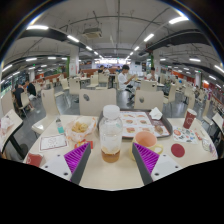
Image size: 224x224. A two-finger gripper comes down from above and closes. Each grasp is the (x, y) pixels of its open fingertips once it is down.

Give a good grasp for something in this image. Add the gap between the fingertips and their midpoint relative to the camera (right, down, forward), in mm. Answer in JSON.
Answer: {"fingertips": [[95, 119], [126, 117]], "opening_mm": 83, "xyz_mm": [-2, 18, 226]}

